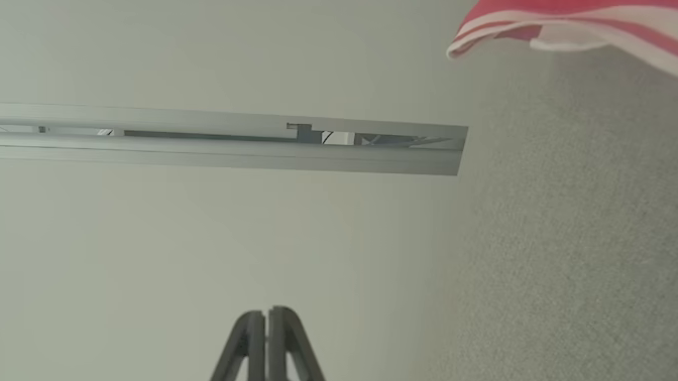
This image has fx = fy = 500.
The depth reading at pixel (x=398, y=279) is 80.6 cm.
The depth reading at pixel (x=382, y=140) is 74.6 cm.
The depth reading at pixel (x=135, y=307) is 80.0 cm.
